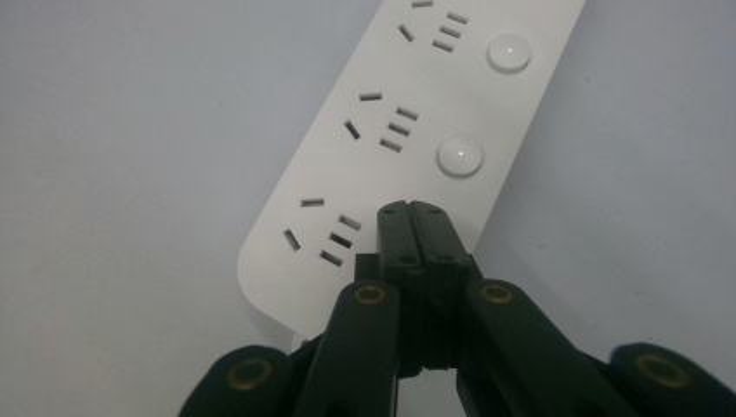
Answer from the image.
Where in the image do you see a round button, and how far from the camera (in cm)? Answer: (460,157), 12.3 cm
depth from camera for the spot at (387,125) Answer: approx. 12.8 cm
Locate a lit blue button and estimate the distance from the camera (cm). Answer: I don't see a lit blue button.
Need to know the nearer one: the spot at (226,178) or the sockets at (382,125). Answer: the sockets at (382,125)
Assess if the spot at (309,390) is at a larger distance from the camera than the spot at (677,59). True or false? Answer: false
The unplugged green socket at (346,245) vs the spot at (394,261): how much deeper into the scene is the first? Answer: I can't find the unplugged green socket in this picture.
